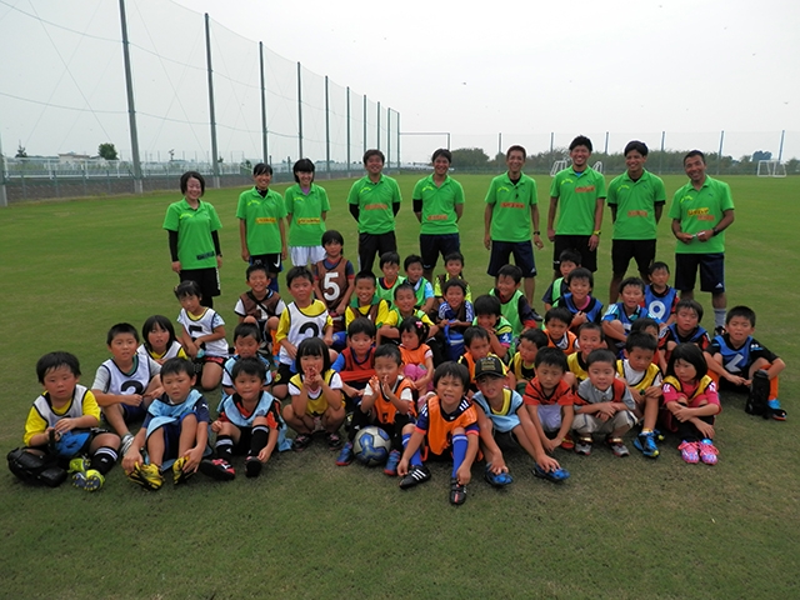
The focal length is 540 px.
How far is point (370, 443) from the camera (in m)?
3.311
